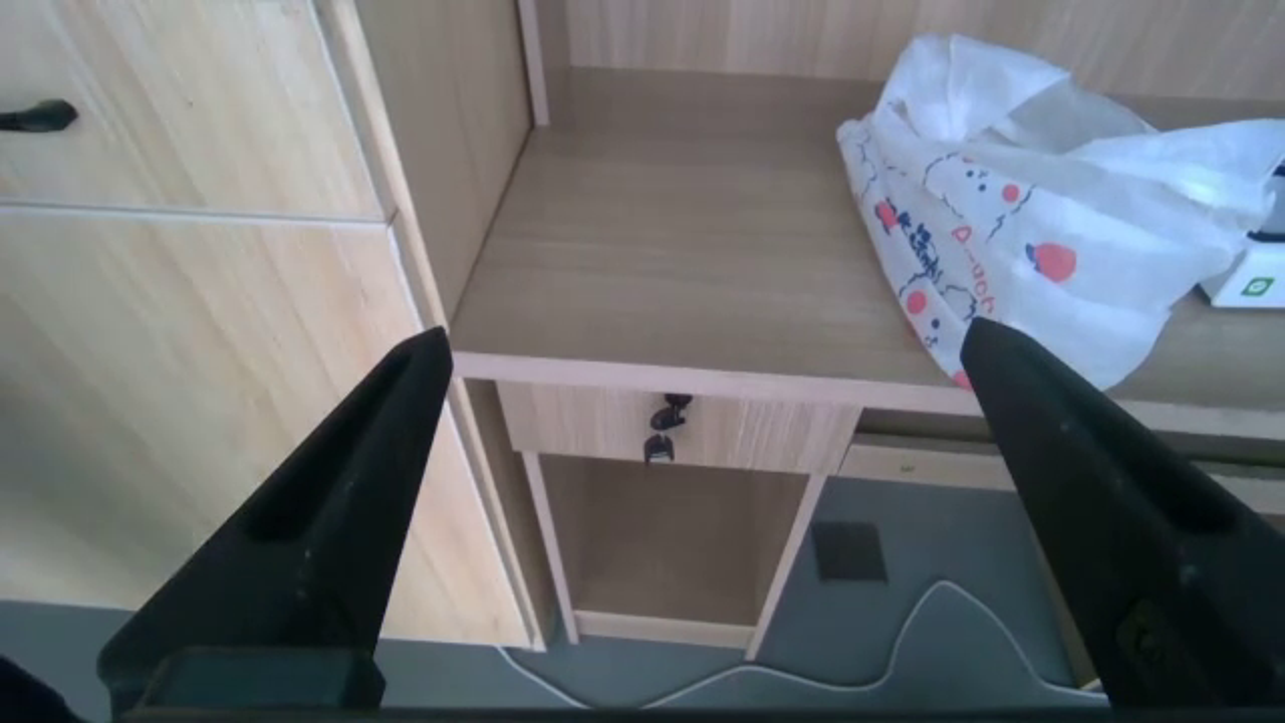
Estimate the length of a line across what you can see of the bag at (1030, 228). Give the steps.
Real size ≈ 25.7 cm
Edge pixels: (849, 181), (1210, 276)
Size in pixels = √((1210 − 849)² + (276 − 181)²) = 373 px
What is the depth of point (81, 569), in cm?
89.3
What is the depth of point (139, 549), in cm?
82.9
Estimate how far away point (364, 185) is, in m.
0.390
